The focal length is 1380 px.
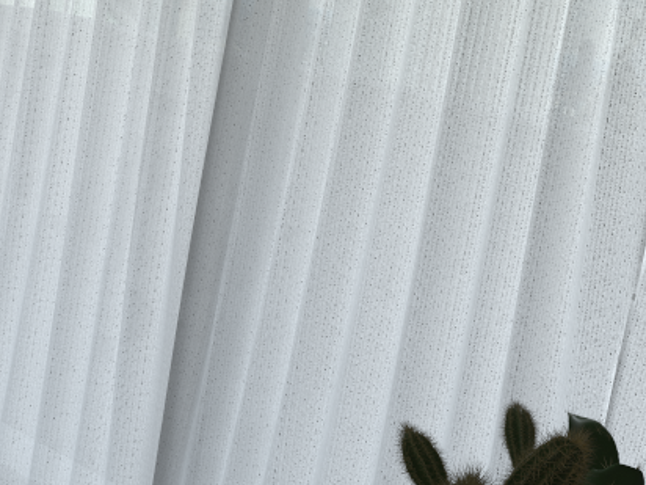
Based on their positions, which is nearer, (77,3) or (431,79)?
(431,79)

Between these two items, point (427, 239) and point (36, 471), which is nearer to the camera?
point (427, 239)

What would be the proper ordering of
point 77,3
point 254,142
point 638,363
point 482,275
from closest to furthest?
point 638,363
point 482,275
point 254,142
point 77,3

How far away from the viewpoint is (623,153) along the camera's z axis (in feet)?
8.59

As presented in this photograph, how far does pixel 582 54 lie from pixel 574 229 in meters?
0.34

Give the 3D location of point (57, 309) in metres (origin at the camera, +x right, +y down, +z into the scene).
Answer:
(-0.70, 0.18, 3.60)

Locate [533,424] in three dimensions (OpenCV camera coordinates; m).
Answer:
(0.21, 0.18, 1.42)

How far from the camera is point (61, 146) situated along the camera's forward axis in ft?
11.9

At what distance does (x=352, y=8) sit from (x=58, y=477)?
1.53 meters

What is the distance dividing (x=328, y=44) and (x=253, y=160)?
1.02 feet

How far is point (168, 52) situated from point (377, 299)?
0.84 m

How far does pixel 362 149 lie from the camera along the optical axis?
298 cm

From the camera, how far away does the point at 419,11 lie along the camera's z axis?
2860 mm

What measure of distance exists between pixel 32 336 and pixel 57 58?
76cm

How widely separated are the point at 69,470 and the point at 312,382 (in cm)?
93

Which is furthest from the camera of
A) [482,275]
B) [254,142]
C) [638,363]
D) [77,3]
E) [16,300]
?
[16,300]

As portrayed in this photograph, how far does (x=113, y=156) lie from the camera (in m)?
3.54

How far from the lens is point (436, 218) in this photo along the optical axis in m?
2.82

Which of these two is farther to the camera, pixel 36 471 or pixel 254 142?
pixel 36 471

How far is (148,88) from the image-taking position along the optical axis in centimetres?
343

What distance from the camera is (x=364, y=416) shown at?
119 inches

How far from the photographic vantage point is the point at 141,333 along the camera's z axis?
3449 mm

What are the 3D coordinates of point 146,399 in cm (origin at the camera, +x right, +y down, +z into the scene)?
(-44, 39, 347)
